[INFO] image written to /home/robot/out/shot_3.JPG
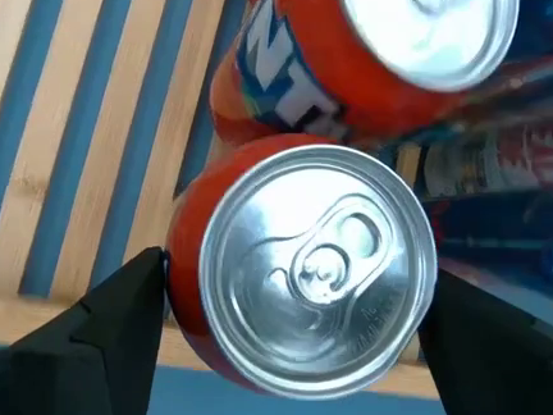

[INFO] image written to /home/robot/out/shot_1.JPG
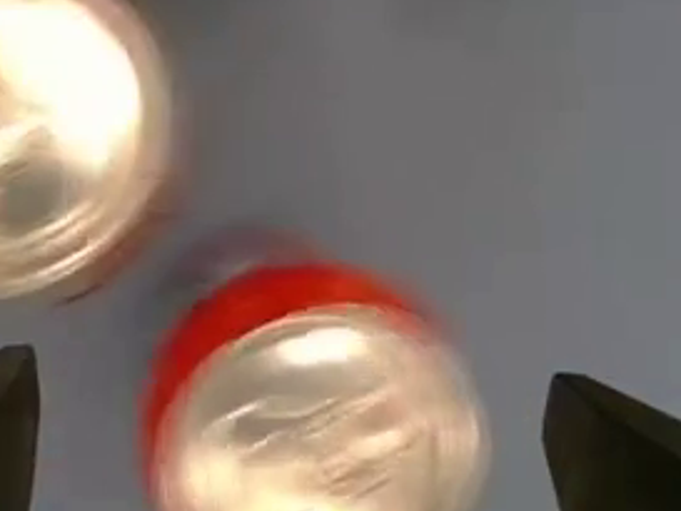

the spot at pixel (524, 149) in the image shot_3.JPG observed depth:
18 centimetres
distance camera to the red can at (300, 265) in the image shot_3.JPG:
8 centimetres
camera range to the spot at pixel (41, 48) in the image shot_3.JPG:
16 centimetres
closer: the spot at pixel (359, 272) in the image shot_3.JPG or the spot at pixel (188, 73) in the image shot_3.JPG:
The spot at pixel (359, 272) in the image shot_3.JPG
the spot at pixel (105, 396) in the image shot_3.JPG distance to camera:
6 centimetres
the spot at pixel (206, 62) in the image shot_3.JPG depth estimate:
19 centimetres
